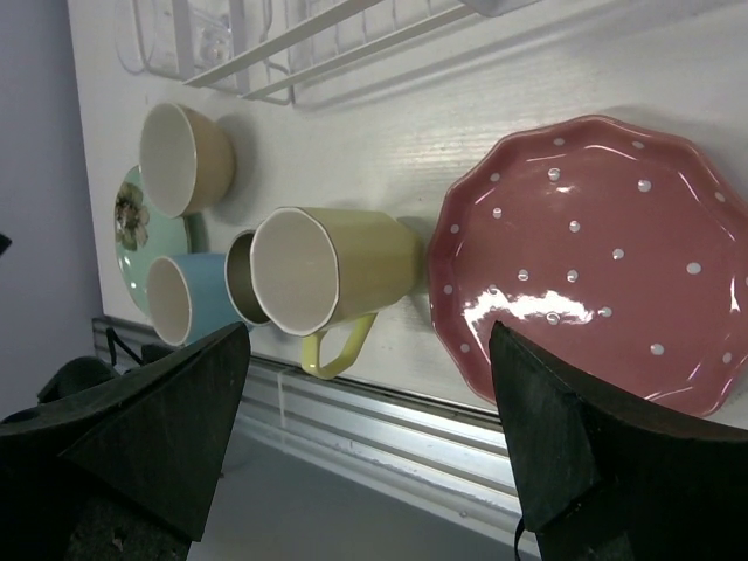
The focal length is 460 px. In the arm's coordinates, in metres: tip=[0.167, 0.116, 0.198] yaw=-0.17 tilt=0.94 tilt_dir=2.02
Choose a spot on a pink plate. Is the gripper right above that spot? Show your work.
Pink plate: at (596, 234)
Going straight down, the gripper lands at: (558, 269)
Error right in the image ≈ 0.021 m
Error up in the image ≈ 0.023 m
Image right, in the arm's axes = (cos(yaw), sin(yaw)) = (cos(-0.17), sin(-0.17)) = (0.986, -0.169)
Image up, in the arm's axes = (-sin(yaw), cos(yaw)) = (0.169, 0.986)
Move = error right · image right + error up · image up = 0.021 · (0.986, -0.169) + 0.023 · (0.169, 0.986) = (0.025, 0.019) m
Target = tip + move = (0.167, 0.116) + (0.025, 0.019) = (0.192, 0.135) m
Length of the move = √(0.025² + 0.019²) = 0.031 m
Lined up (within 0.02 m)? 0.031 ≥ 0.02, so no
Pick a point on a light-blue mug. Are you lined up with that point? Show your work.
Light-blue mug: at (191, 306)
Going straight down, the gripper lands at: (558, 269)
Error right in the image ≈ -0.274 m
Error up in the image ≈ -0.045 m
Image right, in the arm's axes = (cos(yaw), sin(yaw)) = (cos(-0.17), sin(-0.17)) = (0.986, -0.169)
Image up, in the arm's axes = (-sin(yaw), cos(yaw)) = (0.169, 0.986)
Move = error right · image right + error up · image up = -0.274 · (0.986, -0.169) + (-0.045) · (0.169, 0.986) = (-0.278, 0.002) m
Target = tip + move = (0.167, 0.116) + (-0.278, 0.002) = (-0.111, 0.118) m
Length of the move = √((-0.278)² + 0.002²) = 0.278 m
Lined up (within 0.02 m)? 0.278 ≥ 0.02, so no
